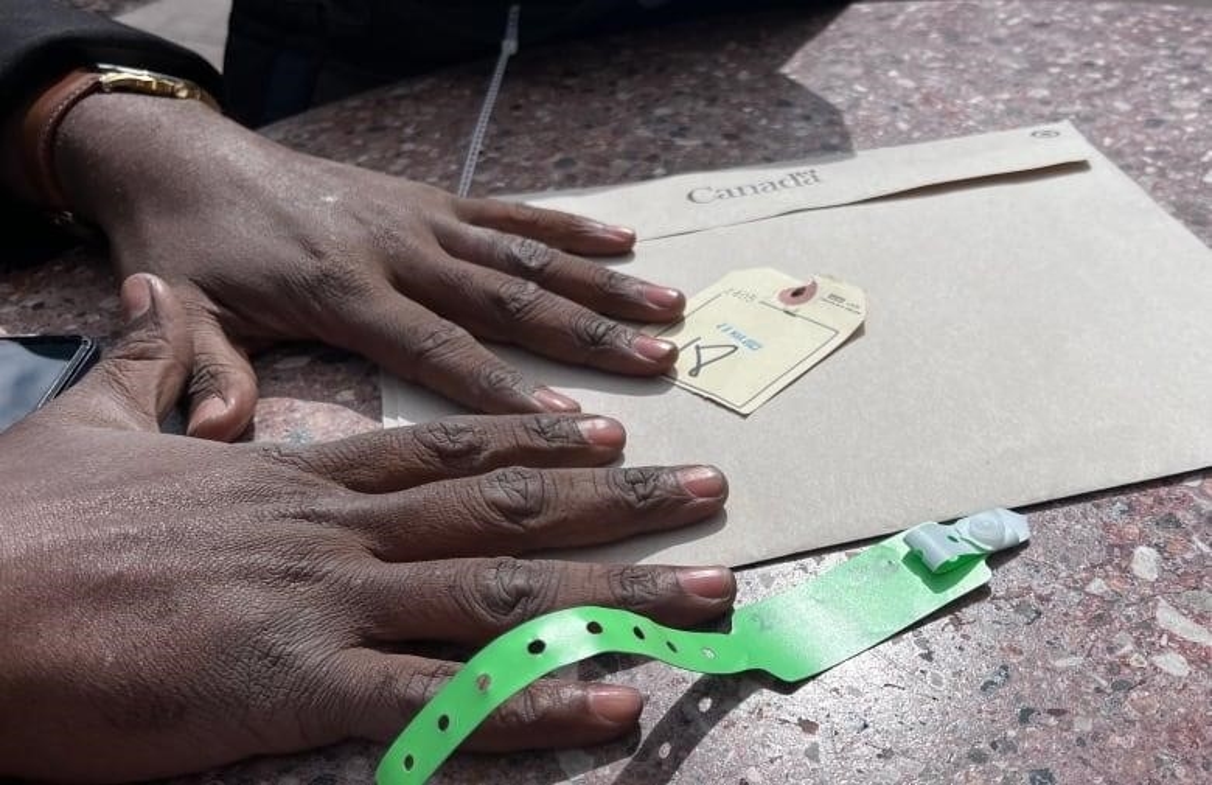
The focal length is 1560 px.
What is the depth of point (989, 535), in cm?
40.2
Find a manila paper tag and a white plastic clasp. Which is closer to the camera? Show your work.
Manila paper tag: at (760, 333), depth ≈ 47.7 cm
White plastic clasp: at (967, 538), depth ≈ 40.2 cm
Comparison: 40.2 < 47.7
Answer: white plastic clasp
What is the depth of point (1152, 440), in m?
0.429
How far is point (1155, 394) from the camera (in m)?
0.443
